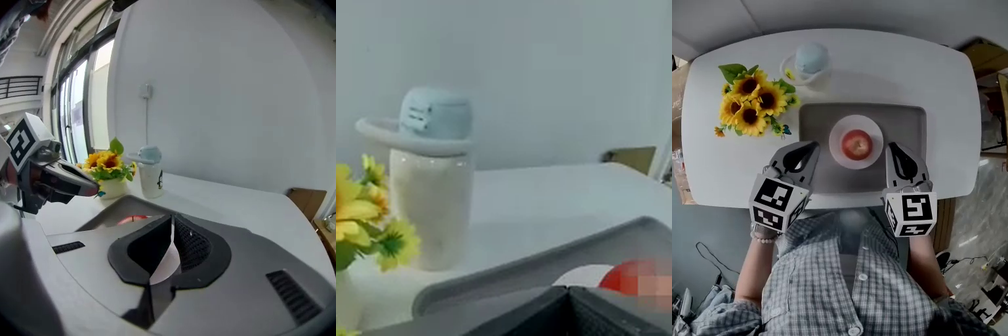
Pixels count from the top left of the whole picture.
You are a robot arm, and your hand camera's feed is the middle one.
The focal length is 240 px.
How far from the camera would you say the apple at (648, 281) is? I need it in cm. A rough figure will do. 15cm
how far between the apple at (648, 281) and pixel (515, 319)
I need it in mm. 132mm
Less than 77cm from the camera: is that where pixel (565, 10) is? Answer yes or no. Yes
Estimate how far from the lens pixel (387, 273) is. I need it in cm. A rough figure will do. 25cm
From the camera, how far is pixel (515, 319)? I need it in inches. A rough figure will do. 3in
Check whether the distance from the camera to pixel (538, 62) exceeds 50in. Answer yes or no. No
